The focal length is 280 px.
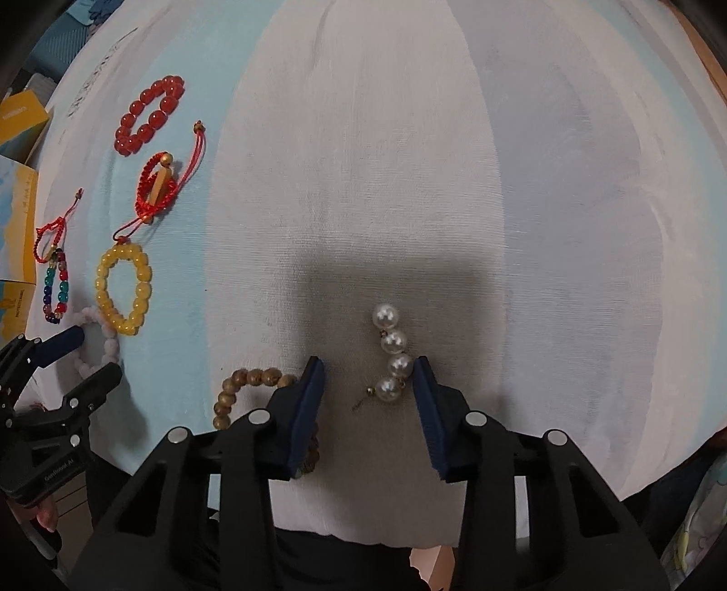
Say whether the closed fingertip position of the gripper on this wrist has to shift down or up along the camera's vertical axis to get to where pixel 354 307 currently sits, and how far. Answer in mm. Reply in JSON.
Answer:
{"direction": "up", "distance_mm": 32}

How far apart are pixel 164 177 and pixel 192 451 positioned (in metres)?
0.136

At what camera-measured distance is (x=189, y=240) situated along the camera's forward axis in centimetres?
12.4

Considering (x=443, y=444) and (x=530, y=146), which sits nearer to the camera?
(x=443, y=444)

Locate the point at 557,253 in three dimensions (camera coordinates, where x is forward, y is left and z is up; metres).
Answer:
(0.115, -0.093, 0.021)

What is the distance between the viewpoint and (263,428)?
0.071 m

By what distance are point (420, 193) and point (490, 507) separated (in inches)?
4.68

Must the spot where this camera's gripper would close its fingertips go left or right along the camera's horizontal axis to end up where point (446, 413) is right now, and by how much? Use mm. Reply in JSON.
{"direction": "right", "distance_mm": 23}

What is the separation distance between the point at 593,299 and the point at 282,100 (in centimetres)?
20.3

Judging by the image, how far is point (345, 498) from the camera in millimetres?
119

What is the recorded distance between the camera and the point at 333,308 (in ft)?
0.392

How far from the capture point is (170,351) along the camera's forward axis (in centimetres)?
12.4

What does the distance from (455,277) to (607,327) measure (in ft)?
0.326

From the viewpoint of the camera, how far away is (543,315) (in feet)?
0.380

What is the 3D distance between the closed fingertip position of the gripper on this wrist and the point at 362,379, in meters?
0.011

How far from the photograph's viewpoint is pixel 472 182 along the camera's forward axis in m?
0.117

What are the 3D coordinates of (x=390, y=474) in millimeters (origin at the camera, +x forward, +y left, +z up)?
(118, -10, -89)

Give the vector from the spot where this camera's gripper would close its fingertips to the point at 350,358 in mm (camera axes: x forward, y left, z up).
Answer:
(-10, 10, 9)

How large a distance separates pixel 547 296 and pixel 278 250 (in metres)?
0.129

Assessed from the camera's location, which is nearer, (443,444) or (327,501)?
(443,444)

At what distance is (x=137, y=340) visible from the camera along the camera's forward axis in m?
0.126

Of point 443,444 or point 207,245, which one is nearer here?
point 443,444

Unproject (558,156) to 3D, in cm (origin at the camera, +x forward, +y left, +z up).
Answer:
(11.6, -10.5, 7.8)

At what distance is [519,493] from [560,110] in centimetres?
23.4

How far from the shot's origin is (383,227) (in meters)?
0.119
